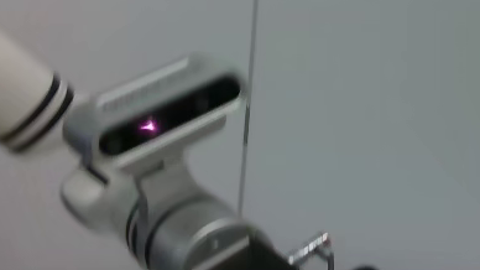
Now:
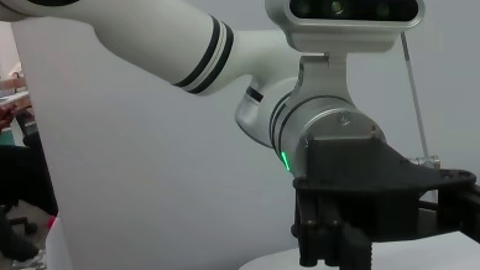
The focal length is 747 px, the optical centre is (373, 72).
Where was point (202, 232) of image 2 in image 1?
out of view
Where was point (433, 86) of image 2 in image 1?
[261, 175]
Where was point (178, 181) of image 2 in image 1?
out of view
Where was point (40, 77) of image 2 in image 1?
out of view
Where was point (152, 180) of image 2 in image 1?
out of view
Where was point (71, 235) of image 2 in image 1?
out of view
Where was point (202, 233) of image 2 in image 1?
out of view
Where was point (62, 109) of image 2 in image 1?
out of view
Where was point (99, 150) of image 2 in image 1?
out of view
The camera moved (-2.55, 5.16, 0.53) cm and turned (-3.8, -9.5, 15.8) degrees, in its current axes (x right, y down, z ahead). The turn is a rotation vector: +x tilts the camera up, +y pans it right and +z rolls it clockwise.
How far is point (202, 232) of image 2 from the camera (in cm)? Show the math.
In image 1: out of view, so can't triangulate
Estimated depth ≈ 78.6 cm
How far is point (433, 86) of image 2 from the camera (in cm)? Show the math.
In image 1: (261, 175)
Lens distortion: small
Corrected for the turn = (261, 175) rotated by (3.8, 9.5, -15.8) degrees = (409, 134)
Disparity in y = 134 − 86 = 48 px
Pixels from centre = 134 − 72 = 62 px
Depth = (focal length × move down − pixels from centre × move ahead) / disparity = (747 × 5.16 − 62 × 0.53) / 48 = (3854.52 − 32.86) / 48 = 3821.66 / 48 = 79.6 cm
